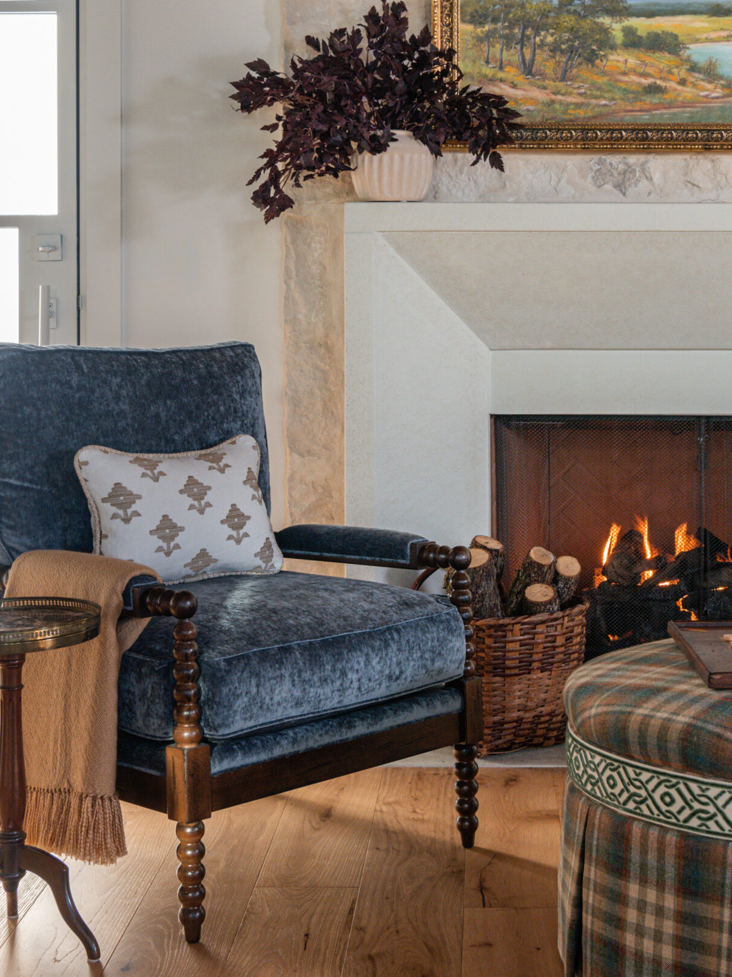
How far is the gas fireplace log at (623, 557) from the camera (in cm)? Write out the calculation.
Opposite edges: (634, 528), (617, 585)
True span ≈ 16.4 cm
Span in pixels = sqrt((634 - 617)^2 + (585 - 528)^2) = 59 px
Focal length ≈ 1260 px
Depth = focal length * true span / span in pixels = 1260 * 16.4 / 59 = 350.2 cm
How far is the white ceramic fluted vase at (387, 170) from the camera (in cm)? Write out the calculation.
Opposite edges: (351, 172), (433, 172)
True span ≈ 21.1 cm
Span in pixels = 433 - 351 = 82 px
Depth = focal length * true span / span in pixels = 1260 * 21.1 / 82 = 324.2 cm
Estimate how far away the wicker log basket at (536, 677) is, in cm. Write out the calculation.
Opposite edges: (529, 615), (529, 747)
True span ≈ 32.9 cm
Span in pixels = 747 - 615 = 132 px
Depth = focal length * true span / span in pixels = 1260 * 32.9 / 132 = 314.0 cm
